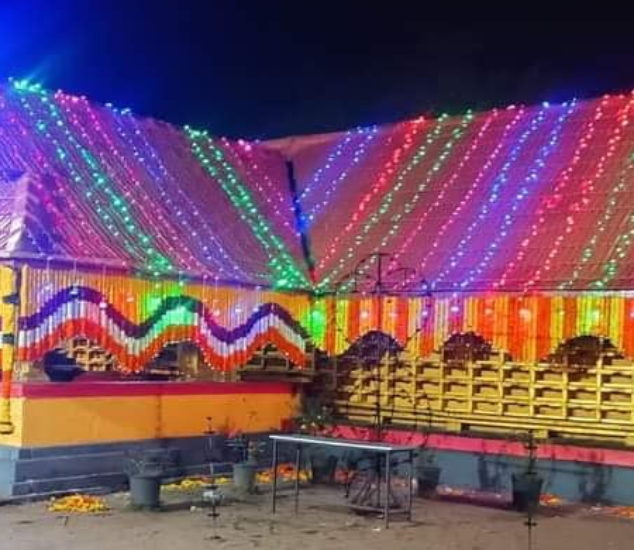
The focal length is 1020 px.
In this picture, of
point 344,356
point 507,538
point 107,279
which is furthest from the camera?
point 344,356

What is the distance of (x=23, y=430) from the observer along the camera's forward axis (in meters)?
14.1

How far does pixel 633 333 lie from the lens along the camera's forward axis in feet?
48.5

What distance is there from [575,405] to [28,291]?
854cm

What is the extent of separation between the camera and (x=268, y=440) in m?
18.0

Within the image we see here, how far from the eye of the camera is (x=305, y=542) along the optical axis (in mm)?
11480

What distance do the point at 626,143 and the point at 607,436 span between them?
534cm

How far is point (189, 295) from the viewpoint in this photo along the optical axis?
656 inches

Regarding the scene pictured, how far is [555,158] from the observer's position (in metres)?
18.6

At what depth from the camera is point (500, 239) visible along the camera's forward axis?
1738cm

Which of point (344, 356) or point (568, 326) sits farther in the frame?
point (344, 356)

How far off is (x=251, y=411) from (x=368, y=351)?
246 centimetres

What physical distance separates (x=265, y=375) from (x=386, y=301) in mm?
2913

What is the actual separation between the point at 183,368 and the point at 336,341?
9.29ft

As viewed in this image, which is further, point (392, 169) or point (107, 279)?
point (392, 169)

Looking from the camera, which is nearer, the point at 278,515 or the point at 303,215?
the point at 278,515

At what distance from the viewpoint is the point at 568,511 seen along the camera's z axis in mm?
14402

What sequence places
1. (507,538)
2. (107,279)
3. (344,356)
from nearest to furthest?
(507,538)
(107,279)
(344,356)

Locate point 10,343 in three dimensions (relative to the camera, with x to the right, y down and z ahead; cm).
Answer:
(-423, 95, 1423)

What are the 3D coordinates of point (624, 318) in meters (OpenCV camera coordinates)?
(4.50, 0.63, 14.86)

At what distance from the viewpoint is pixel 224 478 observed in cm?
1676

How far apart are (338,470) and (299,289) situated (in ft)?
11.3

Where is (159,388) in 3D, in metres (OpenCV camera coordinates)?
(-2.48, 1.79, 16.11)
